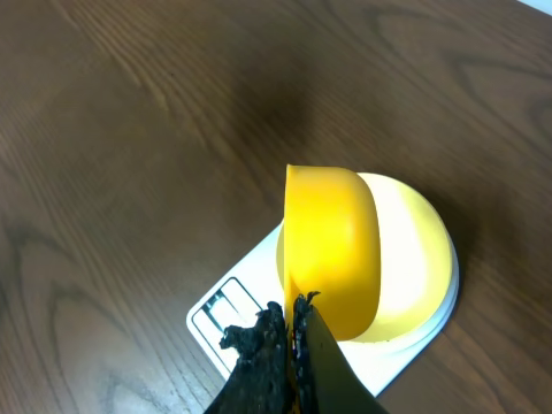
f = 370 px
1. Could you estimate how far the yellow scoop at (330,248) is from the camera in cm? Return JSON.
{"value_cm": 11.2}
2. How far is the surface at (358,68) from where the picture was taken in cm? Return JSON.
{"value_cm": 40.9}
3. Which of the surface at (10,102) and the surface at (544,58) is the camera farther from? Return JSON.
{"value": "surface at (10,102)"}
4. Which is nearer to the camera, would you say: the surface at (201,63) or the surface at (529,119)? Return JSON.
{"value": "surface at (529,119)"}
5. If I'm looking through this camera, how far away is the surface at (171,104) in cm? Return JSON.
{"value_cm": 44.1}
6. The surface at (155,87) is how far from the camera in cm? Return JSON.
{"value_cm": 45.4}
